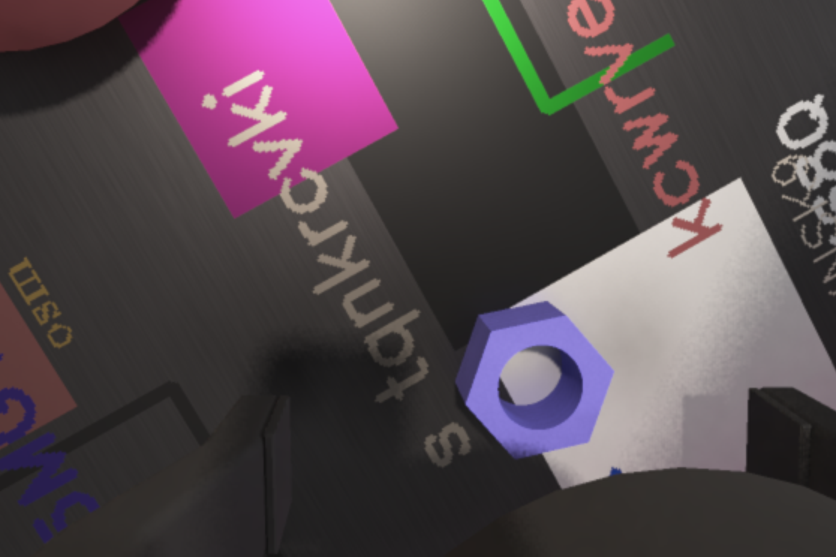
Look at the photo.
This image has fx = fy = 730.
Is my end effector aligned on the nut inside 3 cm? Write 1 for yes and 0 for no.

1

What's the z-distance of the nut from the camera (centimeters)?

18.4

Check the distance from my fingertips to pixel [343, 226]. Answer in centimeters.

6.7

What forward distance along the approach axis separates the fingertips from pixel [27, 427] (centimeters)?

2.4

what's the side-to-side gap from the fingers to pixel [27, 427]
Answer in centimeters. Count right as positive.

-11.9

